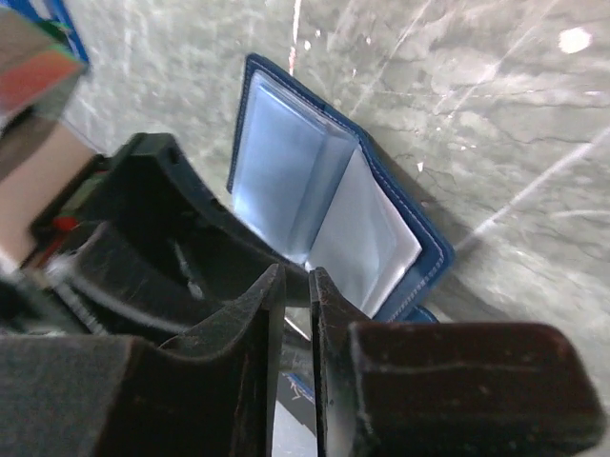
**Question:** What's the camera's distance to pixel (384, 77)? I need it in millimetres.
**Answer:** 161

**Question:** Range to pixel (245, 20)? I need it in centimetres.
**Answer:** 20.4

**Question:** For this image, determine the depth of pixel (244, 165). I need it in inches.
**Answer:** 8.9

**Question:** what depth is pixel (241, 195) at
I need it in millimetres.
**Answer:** 243

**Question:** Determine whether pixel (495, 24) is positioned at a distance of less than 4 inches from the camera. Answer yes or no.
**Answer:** no

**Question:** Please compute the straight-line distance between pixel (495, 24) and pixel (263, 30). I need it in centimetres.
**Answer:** 11.9

